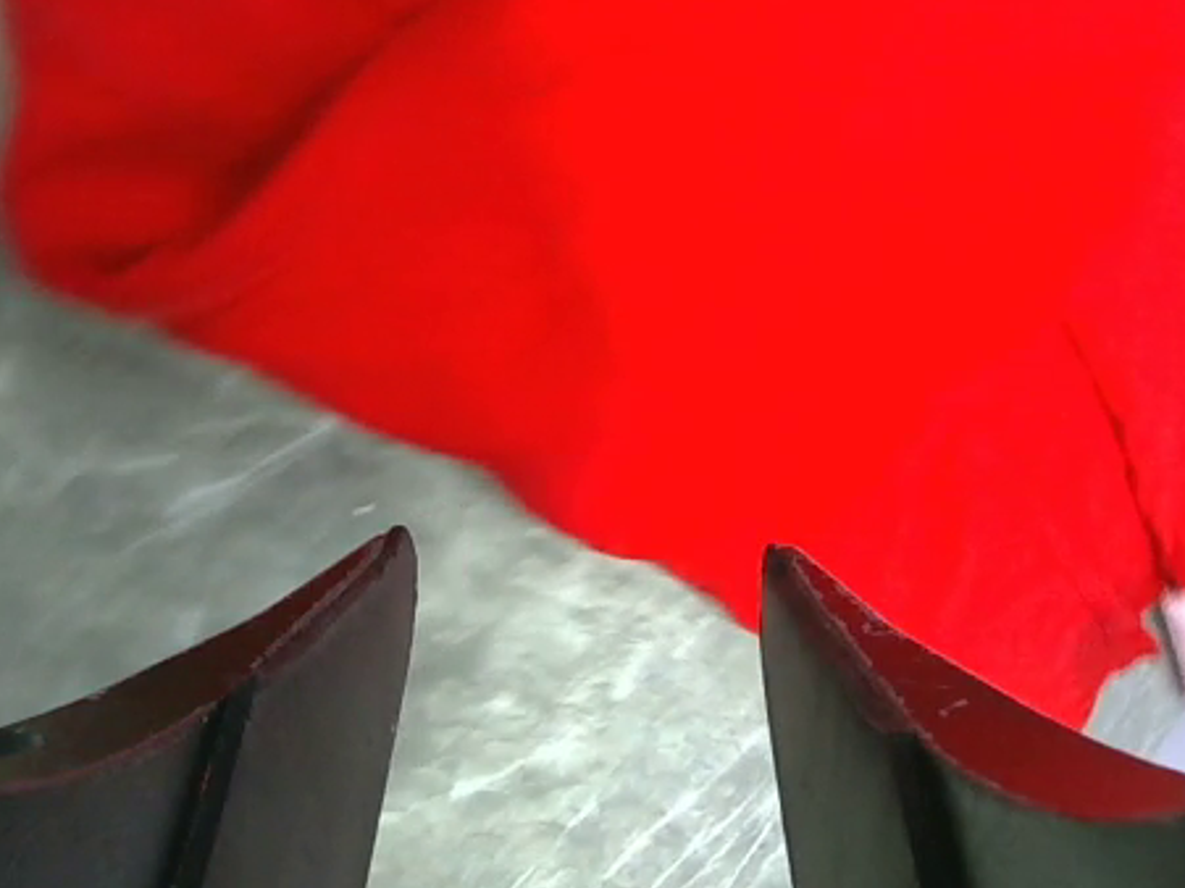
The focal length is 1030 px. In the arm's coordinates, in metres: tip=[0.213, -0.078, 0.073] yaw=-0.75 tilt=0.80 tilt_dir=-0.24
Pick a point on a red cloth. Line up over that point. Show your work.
Red cloth: pixel (744, 177)
Where the gripper would land: (389, 422)
Offset right in the picture ≈ 0.089 m
Offset up in the picture ≈ 0.029 m
Picture right, in the arm's axes = (cos(yaw), sin(yaw)) = (cos(-0.75), sin(-0.75)) = (0.732, -0.682)
Picture up, in the arm's axes = (-sin(yaw), cos(yaw)) = (0.682, 0.732)
Move = offset right * picture right + offset up * picture up = 0.089 * (0.732, -0.682) + 0.029 * (0.682, 0.732) = (0.085, -0.039) m
New position = tip + move = (0.213, -0.078) + (0.085, -0.039) = (0.298, -0.117) m
Distance to move = sqrt(0.085^2 + (-0.039)^2) = 0.094 m
Already lined up (within 0.02 m)? 0.094 >= 0.02, so no
